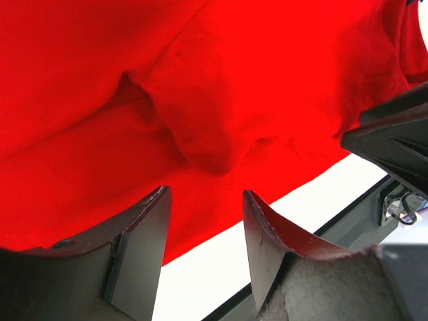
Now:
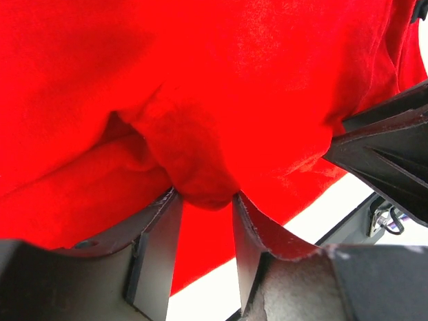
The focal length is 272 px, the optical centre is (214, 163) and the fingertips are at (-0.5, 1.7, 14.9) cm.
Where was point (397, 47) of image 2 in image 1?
[395, 27]
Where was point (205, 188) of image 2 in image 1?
[210, 156]
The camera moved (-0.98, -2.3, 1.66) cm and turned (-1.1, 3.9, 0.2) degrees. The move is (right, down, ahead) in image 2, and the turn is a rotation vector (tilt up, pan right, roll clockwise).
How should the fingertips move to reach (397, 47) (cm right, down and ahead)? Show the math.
In image 1: (395, 27)
Lens distortion: small
Without the rotation = (395, 27) rotated by (1.1, -3.9, -0.2) degrees = (371, 26)
Shift in x = 371 - 397 = -26 px
Pixels from centre = 371 - 214 = 157 px
Depth = (focal length * move right - pixels from centre * move ahead) / shift = (272 * (-0.98) - 157 * 1.66) / (-26) = (-266.56 - 260.62) / (-26) = -527.18 / (-26) = 20.3 cm
Right of the camera ~ 13.8 cm
Down from the camera ~ -8.8 cm
Offset = (right, down, depth) - fingertips = (13.8, -8.8, 20.3) - (-0.5, 1.7, 14.9) = (14.3, -10.5, 5.4) cm
Between the fingers? no
